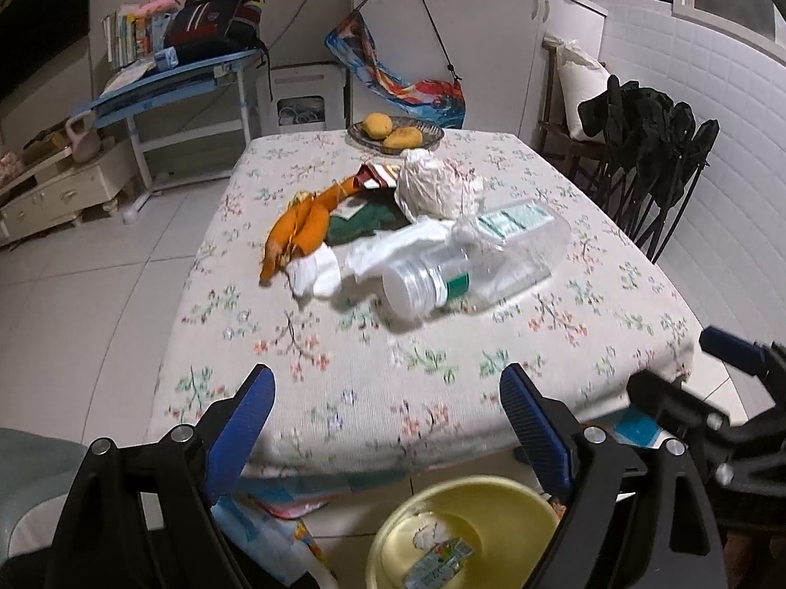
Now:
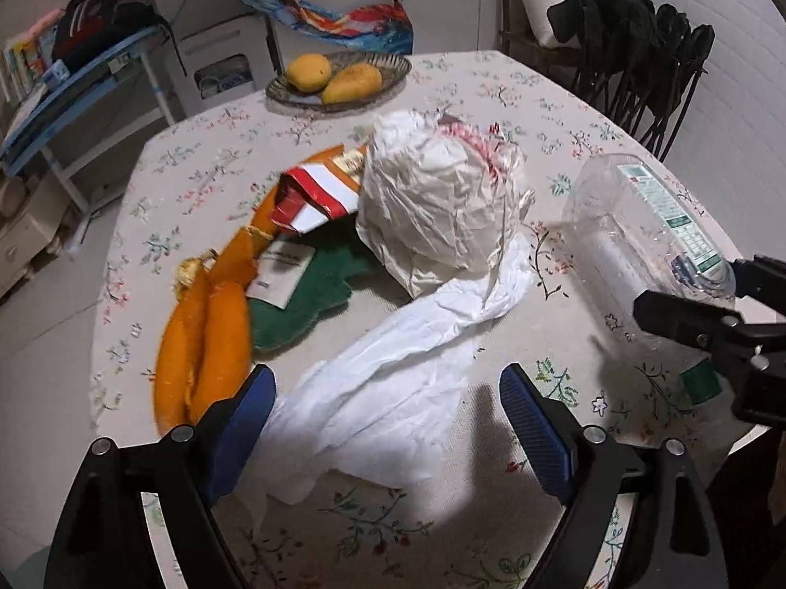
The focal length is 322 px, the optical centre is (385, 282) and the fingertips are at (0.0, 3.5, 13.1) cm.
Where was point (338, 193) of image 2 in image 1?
[387, 179]
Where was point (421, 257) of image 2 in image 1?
[421, 208]
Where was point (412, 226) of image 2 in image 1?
[417, 191]
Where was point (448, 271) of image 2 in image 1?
[435, 217]
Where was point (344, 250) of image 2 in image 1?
[383, 207]
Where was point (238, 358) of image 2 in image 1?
[321, 231]
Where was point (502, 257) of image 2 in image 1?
[461, 215]
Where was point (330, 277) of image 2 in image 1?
[373, 214]
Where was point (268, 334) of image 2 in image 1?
[336, 230]
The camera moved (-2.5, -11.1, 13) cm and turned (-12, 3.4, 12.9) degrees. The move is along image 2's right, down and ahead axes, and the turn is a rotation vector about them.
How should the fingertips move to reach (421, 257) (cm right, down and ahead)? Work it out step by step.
Same point in image 1: (421, 208)
Lens distortion: small
Without the rotation = (421, 208) rotated by (12, -3.4, -12.9) degrees = (377, 129)
Shift in y = 129 - 257 = -128 px
Pixels from centre = 129 - 282 = -153 px
Depth = (focal length · move down - pixels from centre · move ahead) / shift = (322 · (-11.1) - (-153) · 13) / (-128) = (-3574.2 - (-1989)) / (-128) = -1585.2 / (-128) = 12.4 cm
Right of the camera = (x - centre x) · depth / focal length = (421 - 385) · 12.4 / 322 = 1.4 cm
Down from the camera = (y - centre y) · depth / focal length = (257 - 282) · 12.4 / 322 = -1.0 cm
Offset = (right, down, depth) - fingertips = (1.4, -1.0, 12.4) - (0.0, 3.5, 13.1) = (1.4, -4.5, -0.7) cm
If I closed now, would that point be between the fingertips? no
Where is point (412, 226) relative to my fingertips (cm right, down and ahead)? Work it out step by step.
Same point in image 1: (417, 191)
Lens distortion: small
Without the rotation = (417, 191) rotated by (12, -3.4, -12.9) degrees = (369, 110)
Shift in y = 110 - 226 = -116 px
Pixels from centre = 110 - 282 = -172 px
Depth = (focal length · move down - pixels from centre · move ahead) / shift = (322 · (-11.1) - (-172) · 13) / (-116) = (-3574.2 - (-2236)) / (-116) = -1338.2 / (-116) = 11.5 cm
Right of the camera = (x - centre x) · depth / focal length = (412 - 385) · 11.5 / 322 = 1.0 cm
Down from the camera = (y - centre y) · depth / focal length = (226 - 282) · 11.5 / 322 = -2.0 cm
Offset = (right, down, depth) - fingertips = (1.0, -2.0, 11.5) - (0.0, 3.5, 13.1) = (1.0, -5.5, -1.6) cm
If I closed now, would that point be between the fingertips? no
